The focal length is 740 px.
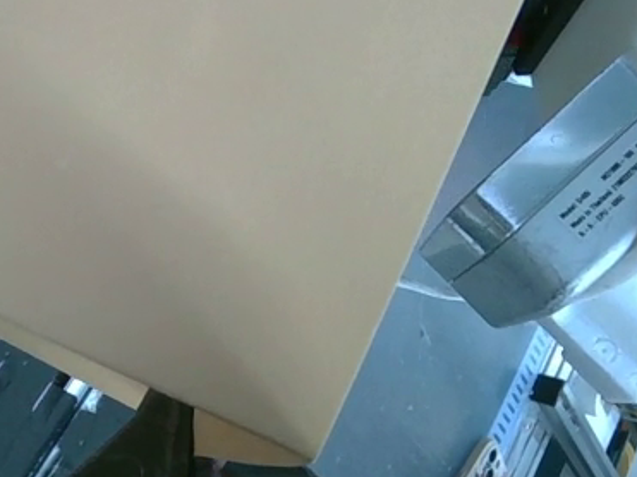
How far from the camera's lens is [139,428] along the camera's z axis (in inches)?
3.88

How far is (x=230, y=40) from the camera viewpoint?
10.7 cm

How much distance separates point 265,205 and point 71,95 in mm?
32

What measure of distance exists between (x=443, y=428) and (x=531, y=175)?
54.7cm

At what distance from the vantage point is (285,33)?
0.356 ft

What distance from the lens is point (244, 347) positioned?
107mm

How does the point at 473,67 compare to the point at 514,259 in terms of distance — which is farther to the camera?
the point at 514,259

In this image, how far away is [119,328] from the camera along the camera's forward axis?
4.14 inches

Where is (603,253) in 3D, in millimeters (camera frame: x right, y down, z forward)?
(48, 3, 135)

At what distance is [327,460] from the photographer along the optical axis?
53.4 cm

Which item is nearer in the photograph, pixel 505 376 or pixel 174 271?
pixel 174 271

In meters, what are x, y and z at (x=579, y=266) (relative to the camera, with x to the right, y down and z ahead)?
(0.044, 0.005, 0.135)

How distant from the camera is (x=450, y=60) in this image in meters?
0.109

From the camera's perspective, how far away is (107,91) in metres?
0.105

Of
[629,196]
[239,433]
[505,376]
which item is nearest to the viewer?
[239,433]

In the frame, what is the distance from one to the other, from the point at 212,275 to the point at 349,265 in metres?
0.020

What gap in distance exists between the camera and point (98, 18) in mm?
105

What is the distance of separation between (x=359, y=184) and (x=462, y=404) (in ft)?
1.945

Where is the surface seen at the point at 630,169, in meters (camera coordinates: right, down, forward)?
(0.052, -0.012, 0.135)

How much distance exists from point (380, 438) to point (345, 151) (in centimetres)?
50.1

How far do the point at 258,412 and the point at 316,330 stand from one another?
0.048 feet

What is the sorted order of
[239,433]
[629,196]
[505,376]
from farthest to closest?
[505,376]
[629,196]
[239,433]

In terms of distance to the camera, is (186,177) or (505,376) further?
(505,376)
